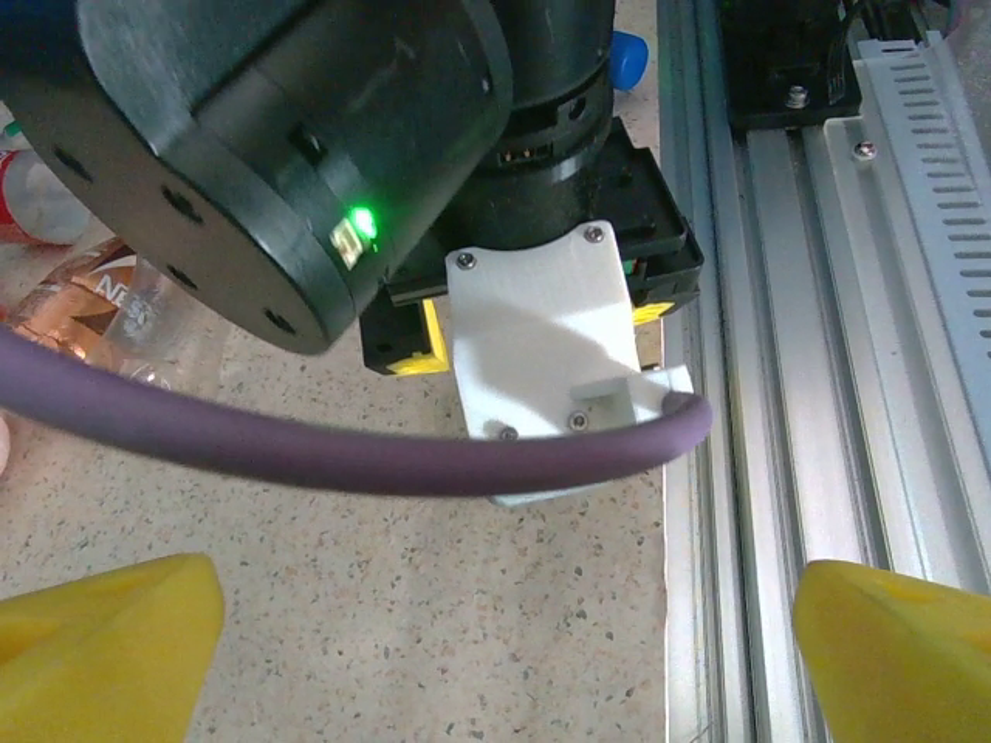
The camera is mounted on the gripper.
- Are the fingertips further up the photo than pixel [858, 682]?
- Yes.
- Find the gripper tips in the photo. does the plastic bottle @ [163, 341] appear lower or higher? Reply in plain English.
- In the photo, the plastic bottle @ [163, 341] appears higher than the gripper tips.
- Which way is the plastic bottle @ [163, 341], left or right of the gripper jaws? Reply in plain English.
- To center on the plastic bottle @ [163, 341], the arm must translate left.
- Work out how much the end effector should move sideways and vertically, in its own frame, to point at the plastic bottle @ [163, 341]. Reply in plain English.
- The sideways and vertical offset from the gripper's axis to the plastic bottle @ [163, 341] is 20.3 cm left and 7.3 cm down.
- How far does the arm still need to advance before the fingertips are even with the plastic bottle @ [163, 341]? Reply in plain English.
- Counting only the direction the gripper points, the plastic bottle @ [163, 341] is ahead of the jaw tips by 25.3 cm.
